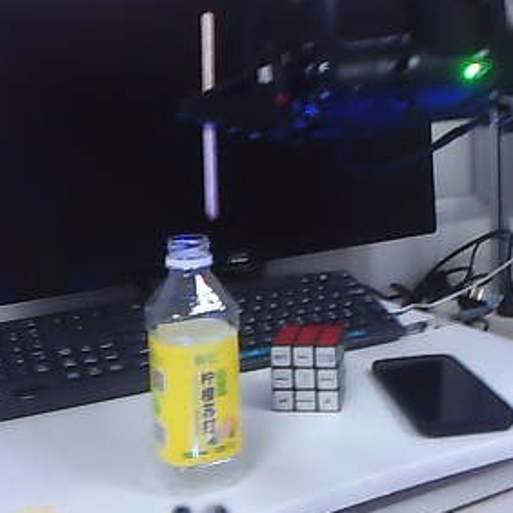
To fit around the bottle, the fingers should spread 5.8 centimetres.
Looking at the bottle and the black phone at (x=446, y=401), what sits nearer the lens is the bottle.
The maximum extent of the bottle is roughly 18.1 centimetres.
